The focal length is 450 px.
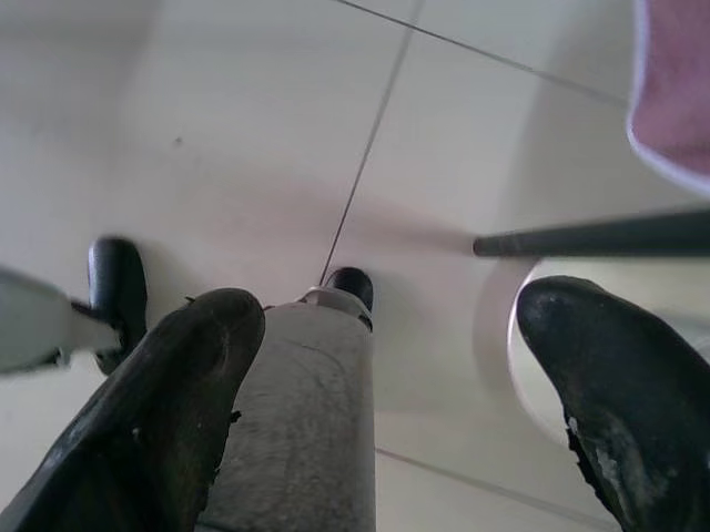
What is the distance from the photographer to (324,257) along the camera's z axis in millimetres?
661

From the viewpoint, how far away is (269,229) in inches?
25.94

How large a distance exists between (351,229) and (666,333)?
0.599 m

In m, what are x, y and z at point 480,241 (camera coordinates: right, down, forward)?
(0.186, -0.027, 0.652)

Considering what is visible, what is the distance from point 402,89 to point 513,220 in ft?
0.836

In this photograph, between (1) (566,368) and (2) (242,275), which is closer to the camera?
(1) (566,368)

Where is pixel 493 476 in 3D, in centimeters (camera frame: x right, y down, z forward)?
(21.2, 32.6, 67.5)

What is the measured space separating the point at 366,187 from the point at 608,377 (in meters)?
0.605

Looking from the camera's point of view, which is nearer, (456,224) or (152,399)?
(152,399)

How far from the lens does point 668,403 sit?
0.061m

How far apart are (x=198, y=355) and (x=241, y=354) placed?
0.065ft

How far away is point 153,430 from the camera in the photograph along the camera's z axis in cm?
6.1

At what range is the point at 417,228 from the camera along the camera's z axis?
0.667 meters

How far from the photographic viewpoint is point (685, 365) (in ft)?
0.207

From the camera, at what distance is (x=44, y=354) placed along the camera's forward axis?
1.450 feet

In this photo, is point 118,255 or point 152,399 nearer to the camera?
point 152,399

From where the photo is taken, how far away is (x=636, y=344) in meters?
0.069
